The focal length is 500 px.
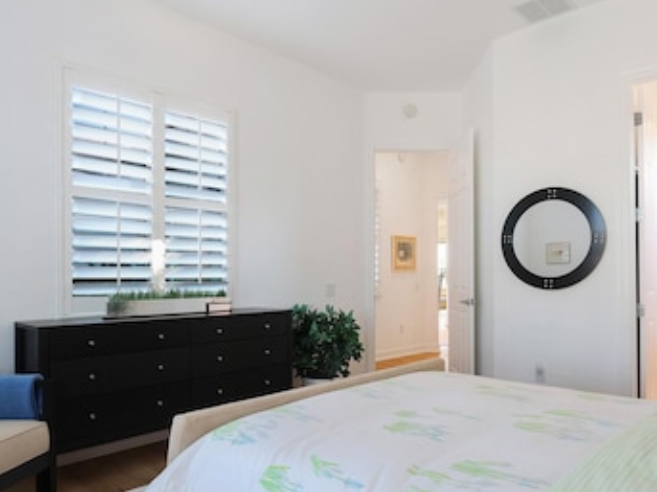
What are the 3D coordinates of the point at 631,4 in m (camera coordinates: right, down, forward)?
(2.03, -1.60, 3.44)

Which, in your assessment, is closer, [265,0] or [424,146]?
[265,0]

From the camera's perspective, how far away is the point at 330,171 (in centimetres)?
480

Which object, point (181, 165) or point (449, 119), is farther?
point (449, 119)

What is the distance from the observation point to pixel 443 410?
1707mm

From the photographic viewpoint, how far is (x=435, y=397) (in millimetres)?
1894

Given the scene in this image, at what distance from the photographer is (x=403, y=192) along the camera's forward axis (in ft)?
23.4

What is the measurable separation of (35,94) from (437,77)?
3334 mm

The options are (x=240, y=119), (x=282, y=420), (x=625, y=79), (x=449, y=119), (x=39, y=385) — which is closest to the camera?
(x=282, y=420)

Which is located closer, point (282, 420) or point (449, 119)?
point (282, 420)

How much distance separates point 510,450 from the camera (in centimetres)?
130

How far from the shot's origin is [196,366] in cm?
320

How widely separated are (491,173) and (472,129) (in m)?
0.53

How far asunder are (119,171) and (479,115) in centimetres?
299

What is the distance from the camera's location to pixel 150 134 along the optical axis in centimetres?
357

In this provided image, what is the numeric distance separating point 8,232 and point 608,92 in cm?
392

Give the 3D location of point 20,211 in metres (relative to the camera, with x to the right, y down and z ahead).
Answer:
(-1.78, -0.19, 2.97)

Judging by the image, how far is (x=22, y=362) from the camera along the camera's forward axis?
2.81 metres

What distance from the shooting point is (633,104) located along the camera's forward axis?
343 centimetres

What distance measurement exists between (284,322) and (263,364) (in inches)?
13.9

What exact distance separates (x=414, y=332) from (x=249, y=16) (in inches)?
187

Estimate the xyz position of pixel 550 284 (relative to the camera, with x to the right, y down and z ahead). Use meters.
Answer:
(1.64, 0.29, 3.67)

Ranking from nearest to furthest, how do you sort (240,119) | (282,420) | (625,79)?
(282,420)
(625,79)
(240,119)
